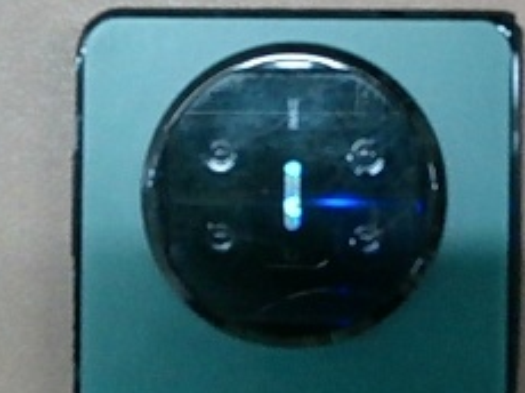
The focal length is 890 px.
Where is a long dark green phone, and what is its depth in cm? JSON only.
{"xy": [295, 202], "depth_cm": 13.1}
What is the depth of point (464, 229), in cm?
13.6
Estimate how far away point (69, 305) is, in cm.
15.1
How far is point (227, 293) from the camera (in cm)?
13.2
